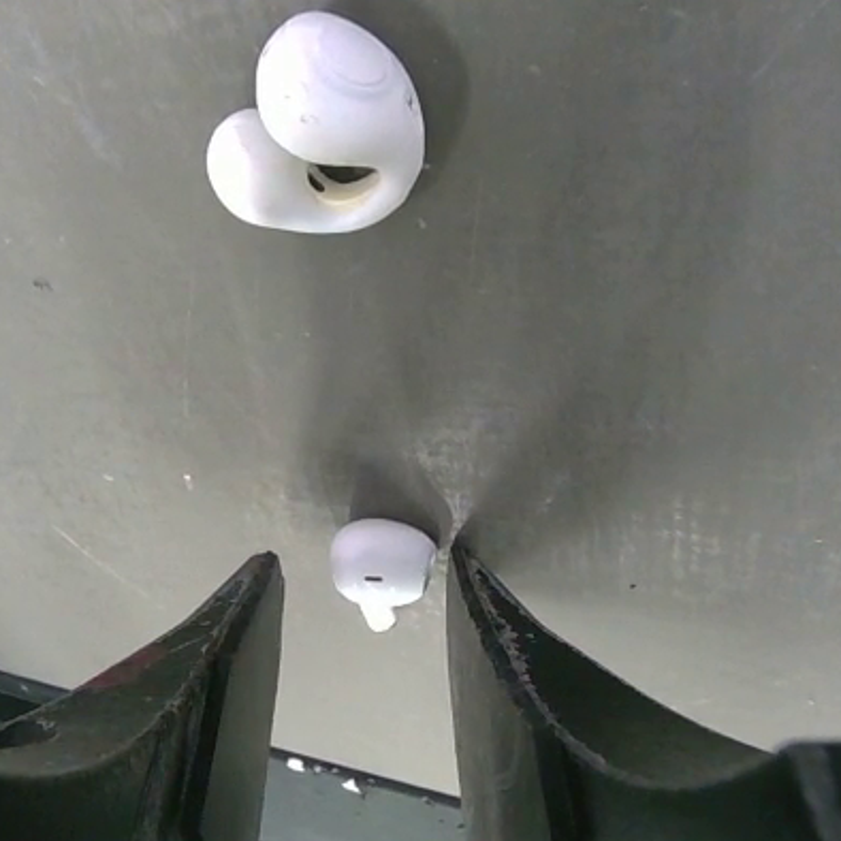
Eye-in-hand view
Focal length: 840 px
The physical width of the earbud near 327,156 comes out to 2.0 cm.
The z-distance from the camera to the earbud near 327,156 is 9.2 cm.
